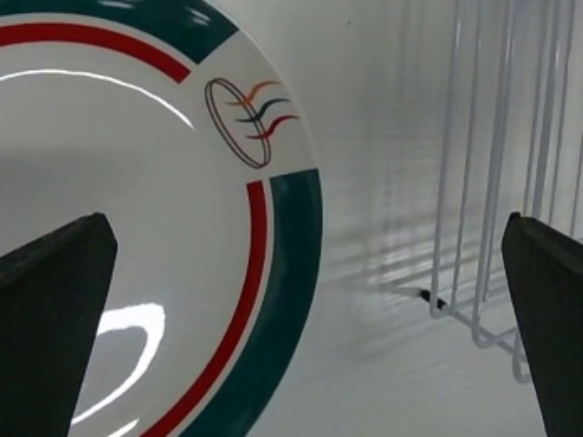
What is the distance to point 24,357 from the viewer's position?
4.38 inches

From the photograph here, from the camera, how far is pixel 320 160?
28.9 cm

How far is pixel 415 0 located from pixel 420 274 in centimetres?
14.2

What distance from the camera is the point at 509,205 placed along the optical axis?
391mm

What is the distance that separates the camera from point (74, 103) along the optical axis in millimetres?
216

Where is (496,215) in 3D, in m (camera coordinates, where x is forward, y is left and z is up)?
(0.382, -0.121, 0.002)

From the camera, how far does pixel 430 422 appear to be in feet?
1.263

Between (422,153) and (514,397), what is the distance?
20.5 centimetres

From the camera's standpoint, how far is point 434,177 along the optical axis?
1.124 feet

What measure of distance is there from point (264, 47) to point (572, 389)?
0.187 meters

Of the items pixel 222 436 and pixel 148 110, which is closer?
pixel 148 110

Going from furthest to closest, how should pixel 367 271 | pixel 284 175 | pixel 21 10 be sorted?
pixel 367 271, pixel 284 175, pixel 21 10

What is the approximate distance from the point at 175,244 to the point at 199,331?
37 millimetres

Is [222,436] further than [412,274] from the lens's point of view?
No

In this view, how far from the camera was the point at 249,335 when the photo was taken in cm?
27.0

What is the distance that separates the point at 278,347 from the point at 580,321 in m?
0.183

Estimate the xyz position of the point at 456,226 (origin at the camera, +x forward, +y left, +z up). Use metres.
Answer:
(0.362, -0.092, -0.004)

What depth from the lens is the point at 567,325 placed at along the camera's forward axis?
108 mm

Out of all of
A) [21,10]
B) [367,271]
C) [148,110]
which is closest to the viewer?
[21,10]

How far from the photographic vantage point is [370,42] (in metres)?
0.293

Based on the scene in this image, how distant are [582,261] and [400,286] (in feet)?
0.776

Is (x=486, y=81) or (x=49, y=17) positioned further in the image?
(x=486, y=81)

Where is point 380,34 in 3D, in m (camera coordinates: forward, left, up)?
(0.295, -0.041, 0.085)
